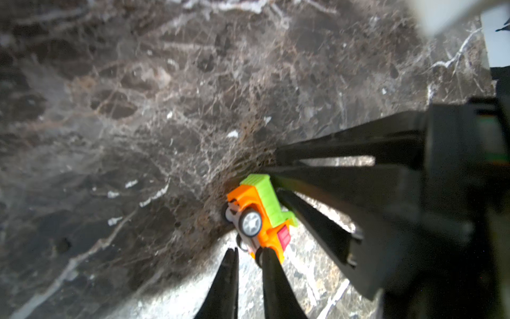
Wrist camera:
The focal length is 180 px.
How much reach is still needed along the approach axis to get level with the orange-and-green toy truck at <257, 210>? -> Close to 1.4 cm.
